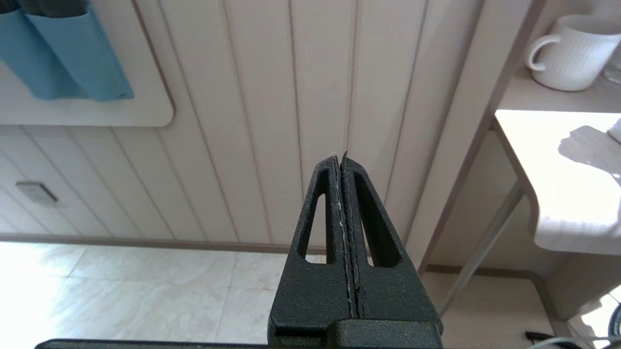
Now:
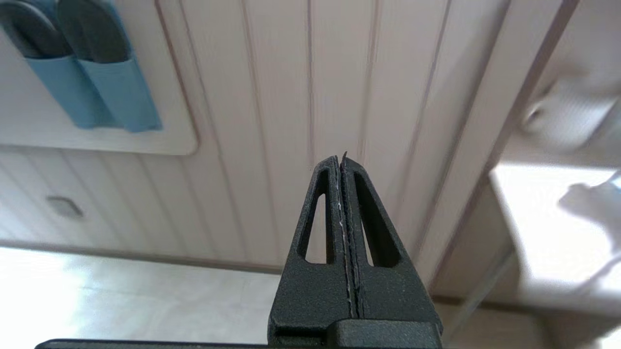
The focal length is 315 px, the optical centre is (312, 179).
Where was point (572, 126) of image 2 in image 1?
[578, 63]
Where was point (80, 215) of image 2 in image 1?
[56, 201]
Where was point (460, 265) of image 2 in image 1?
[457, 232]
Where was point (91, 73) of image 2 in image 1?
[44, 32]
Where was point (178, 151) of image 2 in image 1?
[153, 122]
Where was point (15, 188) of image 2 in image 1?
out of view
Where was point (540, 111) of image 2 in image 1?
[543, 49]
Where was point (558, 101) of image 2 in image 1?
[561, 38]
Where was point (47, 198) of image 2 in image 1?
[18, 183]
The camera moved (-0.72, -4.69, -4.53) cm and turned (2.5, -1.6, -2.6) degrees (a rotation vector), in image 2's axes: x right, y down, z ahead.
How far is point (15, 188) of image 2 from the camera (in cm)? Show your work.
Same point in image 1: out of view, so can't triangulate
Depth by eye ≈ 100.2 cm
